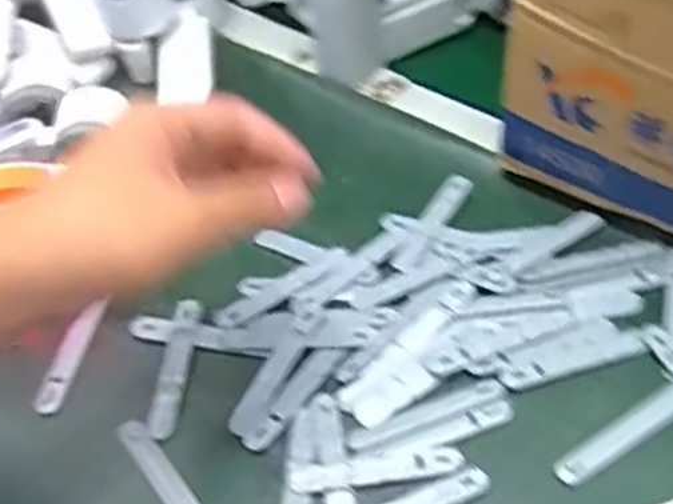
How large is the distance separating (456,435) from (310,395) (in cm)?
8.9

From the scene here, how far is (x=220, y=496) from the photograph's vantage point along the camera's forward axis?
473 millimetres

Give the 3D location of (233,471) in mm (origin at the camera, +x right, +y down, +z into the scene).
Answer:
(-58, 124, 481)

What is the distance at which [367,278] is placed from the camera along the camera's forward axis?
554 millimetres

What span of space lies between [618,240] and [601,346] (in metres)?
0.081

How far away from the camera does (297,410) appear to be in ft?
1.634

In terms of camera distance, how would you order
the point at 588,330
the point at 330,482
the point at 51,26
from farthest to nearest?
the point at 51,26, the point at 588,330, the point at 330,482

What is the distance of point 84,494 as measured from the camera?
0.484 m

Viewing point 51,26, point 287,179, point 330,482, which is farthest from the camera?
point 51,26

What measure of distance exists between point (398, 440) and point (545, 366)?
0.327 ft

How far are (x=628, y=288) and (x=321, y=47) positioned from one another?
0.321 meters

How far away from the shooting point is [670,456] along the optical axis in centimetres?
46.0

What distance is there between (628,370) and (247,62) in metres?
0.392

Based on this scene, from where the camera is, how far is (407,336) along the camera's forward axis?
1.682ft

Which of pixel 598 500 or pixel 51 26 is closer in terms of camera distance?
pixel 598 500

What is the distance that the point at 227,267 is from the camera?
22.56 inches

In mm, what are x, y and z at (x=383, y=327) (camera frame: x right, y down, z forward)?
(30, 47, 530)

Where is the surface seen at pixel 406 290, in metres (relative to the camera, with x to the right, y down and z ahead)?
(0.045, 0.024, 0.544)

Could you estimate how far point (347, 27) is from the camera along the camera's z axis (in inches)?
27.07

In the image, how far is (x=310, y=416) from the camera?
0.494 m

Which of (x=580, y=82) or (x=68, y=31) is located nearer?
(x=580, y=82)

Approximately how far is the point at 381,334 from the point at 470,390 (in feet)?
0.221

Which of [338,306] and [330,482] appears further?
[338,306]
